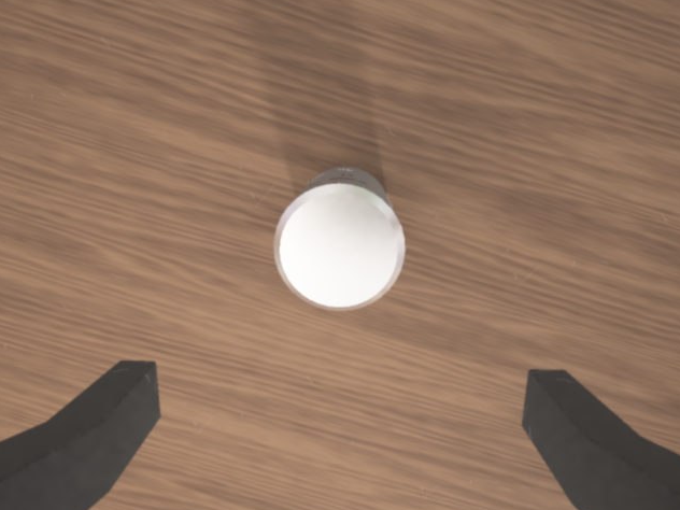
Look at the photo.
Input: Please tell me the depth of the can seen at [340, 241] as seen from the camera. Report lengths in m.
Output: 0.226 metres
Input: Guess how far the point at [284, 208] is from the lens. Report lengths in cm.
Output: 34.6 centimetres
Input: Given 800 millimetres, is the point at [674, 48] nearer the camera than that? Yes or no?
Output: yes
